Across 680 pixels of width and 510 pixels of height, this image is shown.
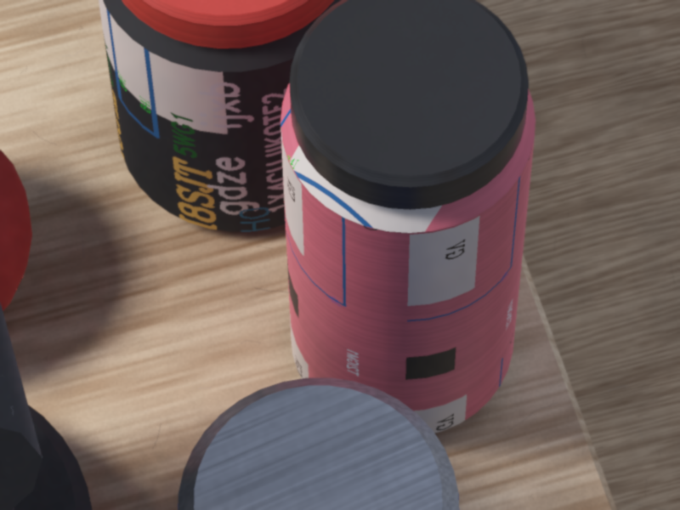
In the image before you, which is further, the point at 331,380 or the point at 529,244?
the point at 529,244

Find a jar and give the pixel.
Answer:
(407,200)

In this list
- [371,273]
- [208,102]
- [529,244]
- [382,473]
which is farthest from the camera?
[529,244]

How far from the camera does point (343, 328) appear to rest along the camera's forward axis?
30.48 inches

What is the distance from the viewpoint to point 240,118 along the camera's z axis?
0.80 meters

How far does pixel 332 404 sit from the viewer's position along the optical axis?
700 millimetres

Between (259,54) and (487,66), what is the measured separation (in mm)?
83

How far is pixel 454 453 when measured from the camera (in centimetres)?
82.8

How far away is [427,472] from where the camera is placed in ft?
2.27

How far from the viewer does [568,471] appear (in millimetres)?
825

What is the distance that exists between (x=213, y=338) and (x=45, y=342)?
4.8 centimetres

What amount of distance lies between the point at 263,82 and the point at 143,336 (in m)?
0.10

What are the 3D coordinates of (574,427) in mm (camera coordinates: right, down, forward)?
(66, 48, 831)

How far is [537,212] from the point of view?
1.74 m

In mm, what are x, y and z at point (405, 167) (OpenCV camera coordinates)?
(15, -21, 704)

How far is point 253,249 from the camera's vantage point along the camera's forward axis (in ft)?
2.82

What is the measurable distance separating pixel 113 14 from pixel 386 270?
11.0 cm

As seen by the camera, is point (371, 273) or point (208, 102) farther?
point (208, 102)
